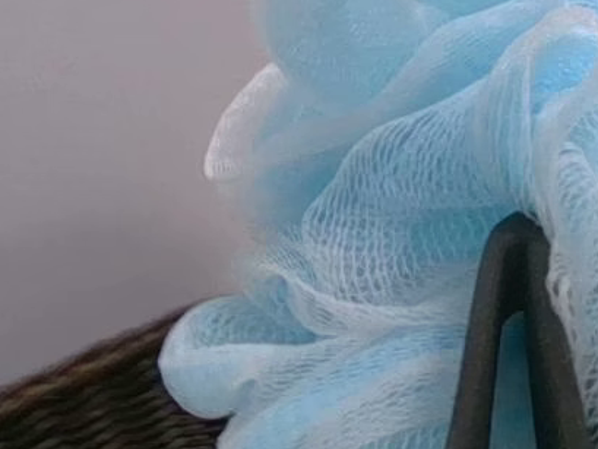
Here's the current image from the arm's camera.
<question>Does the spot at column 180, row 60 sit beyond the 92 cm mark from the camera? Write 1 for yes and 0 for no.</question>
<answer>0</answer>
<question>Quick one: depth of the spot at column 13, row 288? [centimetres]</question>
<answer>The spot at column 13, row 288 appears at a camera distance of 38.2 cm.</answer>
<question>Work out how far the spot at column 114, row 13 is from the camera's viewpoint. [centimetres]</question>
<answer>Judging by eye, the spot at column 114, row 13 is 35.4 cm from the camera.</answer>
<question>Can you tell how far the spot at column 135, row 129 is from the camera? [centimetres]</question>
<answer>The spot at column 135, row 129 has a depth from the camera of 37.3 cm.</answer>
